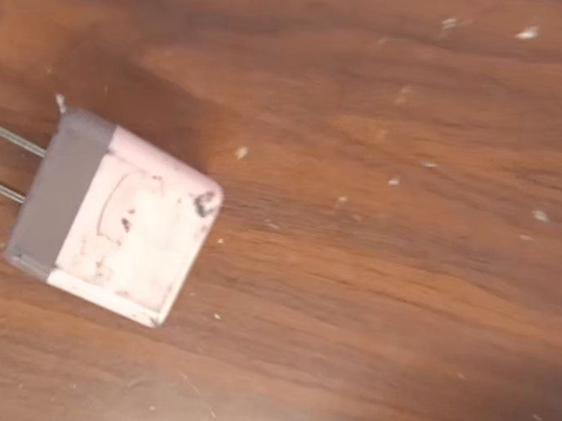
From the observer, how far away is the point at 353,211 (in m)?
0.181

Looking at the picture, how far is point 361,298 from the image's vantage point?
0.611 ft

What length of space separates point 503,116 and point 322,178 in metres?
0.061

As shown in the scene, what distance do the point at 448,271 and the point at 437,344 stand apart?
0.075 feet

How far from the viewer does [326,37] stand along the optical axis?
6.69 inches

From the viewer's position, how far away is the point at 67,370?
0.164 meters

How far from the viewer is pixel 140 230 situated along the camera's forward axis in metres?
0.137

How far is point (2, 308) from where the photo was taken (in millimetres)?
155

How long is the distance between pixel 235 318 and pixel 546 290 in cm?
10.4

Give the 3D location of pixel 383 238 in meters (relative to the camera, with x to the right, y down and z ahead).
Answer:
(0.030, 0.008, 0.185)

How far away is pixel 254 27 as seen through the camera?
0.536ft

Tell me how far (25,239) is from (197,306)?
59mm

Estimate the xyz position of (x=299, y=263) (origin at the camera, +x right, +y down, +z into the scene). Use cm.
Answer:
(0.4, 1.6, 17.8)

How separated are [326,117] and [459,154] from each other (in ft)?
0.146

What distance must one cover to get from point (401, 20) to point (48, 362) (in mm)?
145

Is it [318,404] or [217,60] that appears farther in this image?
[318,404]

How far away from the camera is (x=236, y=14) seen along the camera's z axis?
0.162 meters

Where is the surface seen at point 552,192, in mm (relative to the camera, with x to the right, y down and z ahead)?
(84, -6, 198)

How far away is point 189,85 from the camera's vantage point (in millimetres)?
161

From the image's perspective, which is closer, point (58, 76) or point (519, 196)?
point (58, 76)
